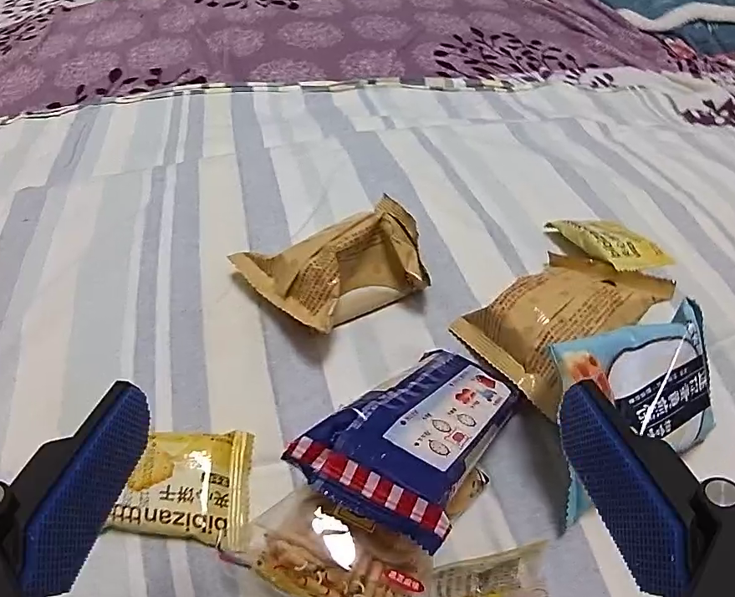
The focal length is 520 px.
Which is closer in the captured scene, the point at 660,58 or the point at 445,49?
the point at 445,49

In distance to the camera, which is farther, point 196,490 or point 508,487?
point 508,487

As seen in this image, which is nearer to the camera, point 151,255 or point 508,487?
point 508,487

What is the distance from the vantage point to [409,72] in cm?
64.3

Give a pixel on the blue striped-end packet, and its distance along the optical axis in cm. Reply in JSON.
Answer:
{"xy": [405, 438], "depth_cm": 16.2}

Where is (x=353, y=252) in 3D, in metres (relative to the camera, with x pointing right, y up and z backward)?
(-0.007, 0.024, -0.265)

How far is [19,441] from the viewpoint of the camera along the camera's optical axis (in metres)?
0.205

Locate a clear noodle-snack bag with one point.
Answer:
[346,572]

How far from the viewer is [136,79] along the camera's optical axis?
1.907ft

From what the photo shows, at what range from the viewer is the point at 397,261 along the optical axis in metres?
0.274

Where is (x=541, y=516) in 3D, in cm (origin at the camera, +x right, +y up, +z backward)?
(7.8, -9.9, -20.8)

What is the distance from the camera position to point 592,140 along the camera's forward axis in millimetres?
453

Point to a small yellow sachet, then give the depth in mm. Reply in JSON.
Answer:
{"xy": [606, 243], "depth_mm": 289}

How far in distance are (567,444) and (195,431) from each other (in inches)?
6.77

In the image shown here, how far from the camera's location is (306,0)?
0.787 metres

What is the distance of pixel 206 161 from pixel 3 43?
2.155 ft

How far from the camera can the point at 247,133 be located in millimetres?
481

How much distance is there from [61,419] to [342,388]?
5.60 inches

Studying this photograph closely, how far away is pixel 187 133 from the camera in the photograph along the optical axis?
19.28 inches

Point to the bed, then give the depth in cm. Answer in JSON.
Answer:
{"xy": [20, 298], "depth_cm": 26.9}

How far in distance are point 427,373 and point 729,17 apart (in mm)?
1268
